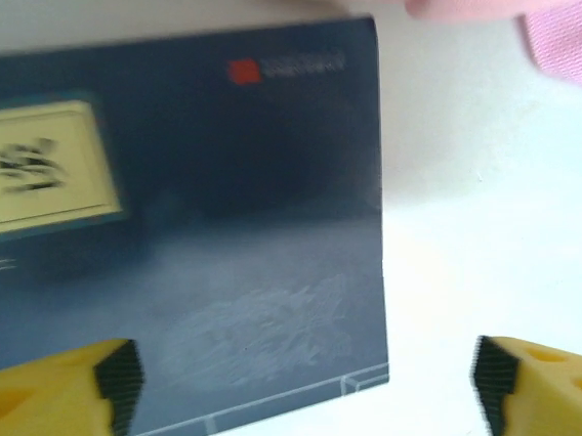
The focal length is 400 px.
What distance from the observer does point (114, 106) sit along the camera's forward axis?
10.3 centimetres

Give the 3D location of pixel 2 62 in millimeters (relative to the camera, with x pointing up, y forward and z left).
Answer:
(37, 95, 68)

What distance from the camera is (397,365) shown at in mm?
164

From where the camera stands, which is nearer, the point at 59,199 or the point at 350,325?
the point at 59,199

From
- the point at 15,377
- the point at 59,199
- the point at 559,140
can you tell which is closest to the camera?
the point at 15,377

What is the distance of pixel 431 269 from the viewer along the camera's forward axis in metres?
0.153

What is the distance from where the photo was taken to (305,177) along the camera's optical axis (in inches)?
4.79

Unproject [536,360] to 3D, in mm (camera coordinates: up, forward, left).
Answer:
(-27, 75, -46)

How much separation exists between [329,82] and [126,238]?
0.073 meters

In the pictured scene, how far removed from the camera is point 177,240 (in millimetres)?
121

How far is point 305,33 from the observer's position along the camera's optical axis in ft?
0.355

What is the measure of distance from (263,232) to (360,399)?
88 mm

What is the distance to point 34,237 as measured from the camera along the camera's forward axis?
109mm

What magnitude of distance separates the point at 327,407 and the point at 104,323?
0.092 metres

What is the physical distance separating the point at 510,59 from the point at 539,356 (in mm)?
102

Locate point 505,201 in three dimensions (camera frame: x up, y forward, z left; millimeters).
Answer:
(6, 151, -82)

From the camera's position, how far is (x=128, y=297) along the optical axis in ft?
0.411

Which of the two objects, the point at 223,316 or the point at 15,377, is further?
the point at 223,316

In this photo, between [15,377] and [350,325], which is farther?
[350,325]

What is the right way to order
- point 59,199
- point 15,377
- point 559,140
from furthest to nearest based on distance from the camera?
point 559,140, point 59,199, point 15,377

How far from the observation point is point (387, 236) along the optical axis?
144 mm

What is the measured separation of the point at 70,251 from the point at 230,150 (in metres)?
0.053

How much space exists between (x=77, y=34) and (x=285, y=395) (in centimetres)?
13.7
